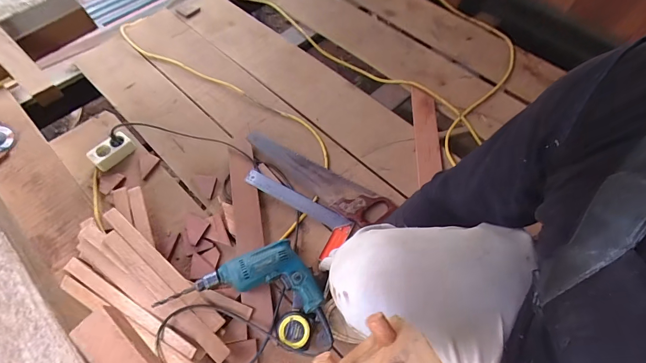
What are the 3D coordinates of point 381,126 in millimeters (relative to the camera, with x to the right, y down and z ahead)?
(175, -162, 965)

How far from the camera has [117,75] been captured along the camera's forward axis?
1.05 m

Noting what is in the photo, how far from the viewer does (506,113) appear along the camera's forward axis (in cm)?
99.3

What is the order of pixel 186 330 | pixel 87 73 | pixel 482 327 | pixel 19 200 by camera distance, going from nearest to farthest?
pixel 482 327
pixel 186 330
pixel 19 200
pixel 87 73

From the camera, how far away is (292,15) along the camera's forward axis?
4.085 ft

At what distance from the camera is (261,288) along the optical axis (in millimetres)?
716

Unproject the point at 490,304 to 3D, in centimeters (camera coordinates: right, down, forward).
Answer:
(17.0, 12.6, 33.2)

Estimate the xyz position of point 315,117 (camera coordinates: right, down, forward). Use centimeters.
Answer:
(-2.3, -19.2, 97.9)

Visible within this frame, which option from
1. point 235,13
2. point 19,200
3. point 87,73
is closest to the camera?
point 19,200

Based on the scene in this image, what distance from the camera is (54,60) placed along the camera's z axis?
3.478 ft

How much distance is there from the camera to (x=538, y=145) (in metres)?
0.28

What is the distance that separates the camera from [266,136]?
3.023ft

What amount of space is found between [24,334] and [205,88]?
2.905 ft

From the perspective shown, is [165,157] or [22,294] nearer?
[22,294]

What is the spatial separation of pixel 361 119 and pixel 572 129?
0.74 metres

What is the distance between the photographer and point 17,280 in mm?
278

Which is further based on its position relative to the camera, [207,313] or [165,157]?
[165,157]

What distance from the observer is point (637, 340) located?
0.17 metres

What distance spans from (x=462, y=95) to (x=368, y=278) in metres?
0.93

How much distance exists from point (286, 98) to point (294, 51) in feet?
0.69

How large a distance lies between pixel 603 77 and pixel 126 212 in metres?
0.88

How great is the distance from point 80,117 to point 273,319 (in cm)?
180.3

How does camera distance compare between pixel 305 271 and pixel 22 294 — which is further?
pixel 305 271
